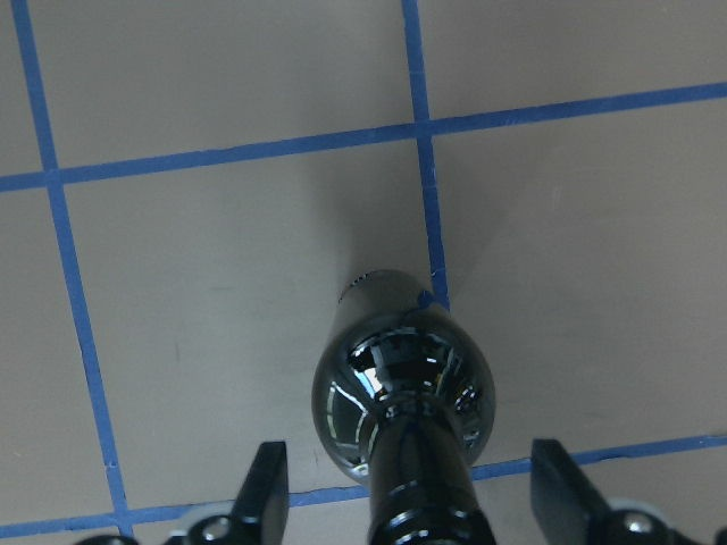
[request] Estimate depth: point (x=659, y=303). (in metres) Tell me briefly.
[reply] In camera coordinates, point (x=659, y=303) has a depth of 0.358 metres.
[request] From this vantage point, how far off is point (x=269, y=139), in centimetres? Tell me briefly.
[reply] The distance between the lens and point (x=269, y=139) is 33.7 centimetres.
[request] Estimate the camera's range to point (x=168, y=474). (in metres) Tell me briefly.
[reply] Looking through the camera, point (x=168, y=474) is about 0.368 metres away.
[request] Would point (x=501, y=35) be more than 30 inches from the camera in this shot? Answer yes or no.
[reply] No
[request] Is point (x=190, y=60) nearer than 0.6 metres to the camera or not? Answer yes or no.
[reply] Yes
